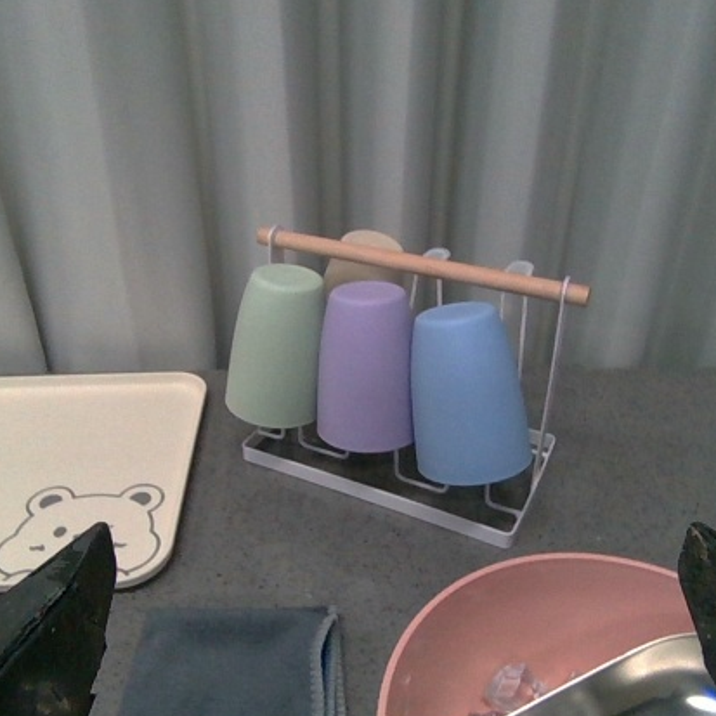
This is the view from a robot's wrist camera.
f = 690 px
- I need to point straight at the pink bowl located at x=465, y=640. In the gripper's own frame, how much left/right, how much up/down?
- 5.8 cm right; 20.3 cm down
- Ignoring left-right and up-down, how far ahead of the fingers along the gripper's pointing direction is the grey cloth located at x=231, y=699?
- 16.3 cm
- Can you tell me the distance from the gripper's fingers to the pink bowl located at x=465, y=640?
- 25.9 cm
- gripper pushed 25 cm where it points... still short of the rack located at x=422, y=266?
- Yep
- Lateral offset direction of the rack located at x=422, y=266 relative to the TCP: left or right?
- Right
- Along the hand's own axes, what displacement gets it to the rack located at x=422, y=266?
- 5.7 cm right; 9.9 cm down; 38.3 cm forward
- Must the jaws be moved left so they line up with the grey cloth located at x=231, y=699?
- Yep
